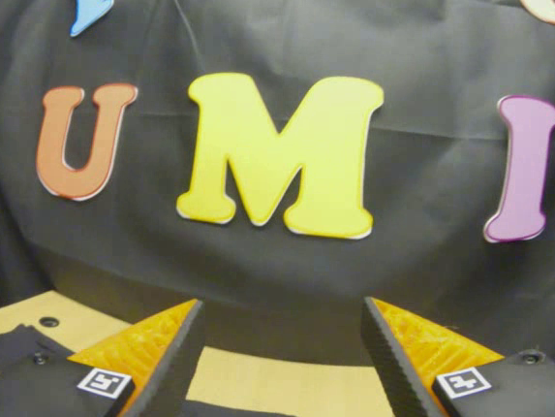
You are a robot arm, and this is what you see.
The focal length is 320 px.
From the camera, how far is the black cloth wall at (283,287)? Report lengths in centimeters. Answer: around 73.4 cm
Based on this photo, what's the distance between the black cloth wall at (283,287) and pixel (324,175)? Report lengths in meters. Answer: around 0.318 m
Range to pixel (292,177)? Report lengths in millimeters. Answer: around 714 mm
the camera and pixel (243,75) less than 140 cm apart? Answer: yes
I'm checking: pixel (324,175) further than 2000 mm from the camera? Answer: no
